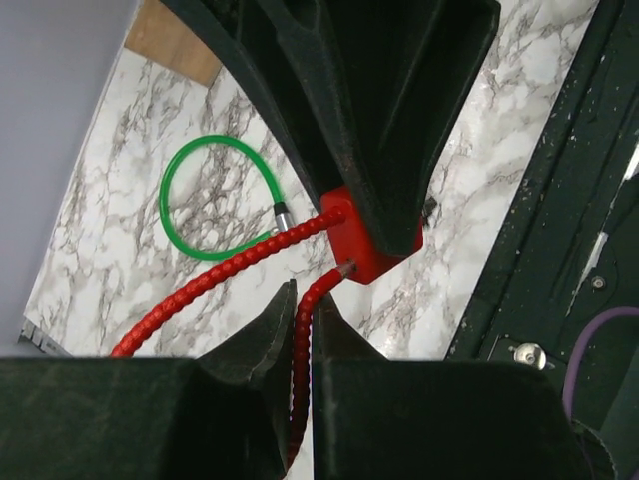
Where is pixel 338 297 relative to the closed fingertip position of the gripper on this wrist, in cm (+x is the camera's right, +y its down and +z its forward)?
(2.7, 4.7, 34.2)

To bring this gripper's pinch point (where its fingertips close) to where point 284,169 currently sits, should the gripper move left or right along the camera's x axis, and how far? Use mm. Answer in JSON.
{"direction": "left", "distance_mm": 47}

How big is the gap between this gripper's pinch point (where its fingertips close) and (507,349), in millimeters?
345

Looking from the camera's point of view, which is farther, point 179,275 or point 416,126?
point 179,275

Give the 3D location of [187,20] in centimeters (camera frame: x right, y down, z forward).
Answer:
(-3.9, -6.4, 11.1)

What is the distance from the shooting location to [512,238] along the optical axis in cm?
42.7

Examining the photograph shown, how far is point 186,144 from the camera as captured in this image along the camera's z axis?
0.605 meters

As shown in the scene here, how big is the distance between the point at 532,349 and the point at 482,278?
0.087 metres

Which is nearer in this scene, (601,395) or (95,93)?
(601,395)

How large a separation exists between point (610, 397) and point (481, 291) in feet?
0.496

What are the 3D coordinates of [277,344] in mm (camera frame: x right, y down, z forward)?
(-10, 22, 88)

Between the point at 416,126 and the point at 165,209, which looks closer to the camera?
the point at 416,126

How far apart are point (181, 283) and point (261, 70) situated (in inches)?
20.82

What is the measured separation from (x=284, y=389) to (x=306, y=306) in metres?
0.037

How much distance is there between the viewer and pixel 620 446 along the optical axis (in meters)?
0.366

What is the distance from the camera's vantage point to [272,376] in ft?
0.234

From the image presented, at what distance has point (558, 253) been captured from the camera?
0.405 m

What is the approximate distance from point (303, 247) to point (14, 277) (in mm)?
570

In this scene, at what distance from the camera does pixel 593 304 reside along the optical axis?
38.6 cm

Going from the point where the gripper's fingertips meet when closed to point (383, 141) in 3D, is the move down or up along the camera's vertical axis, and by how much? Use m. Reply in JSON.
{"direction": "up", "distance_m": 0.049}

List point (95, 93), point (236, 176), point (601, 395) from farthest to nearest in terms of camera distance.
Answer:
point (95, 93)
point (236, 176)
point (601, 395)

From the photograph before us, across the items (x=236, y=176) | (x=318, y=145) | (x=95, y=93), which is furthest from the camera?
(x=95, y=93)

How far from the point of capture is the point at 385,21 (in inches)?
4.19

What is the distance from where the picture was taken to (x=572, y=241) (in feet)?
1.317

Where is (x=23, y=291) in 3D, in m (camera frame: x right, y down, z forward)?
(-0.562, 0.088, 0.727)

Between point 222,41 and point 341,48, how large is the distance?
37 mm

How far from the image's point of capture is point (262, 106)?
12.2 centimetres
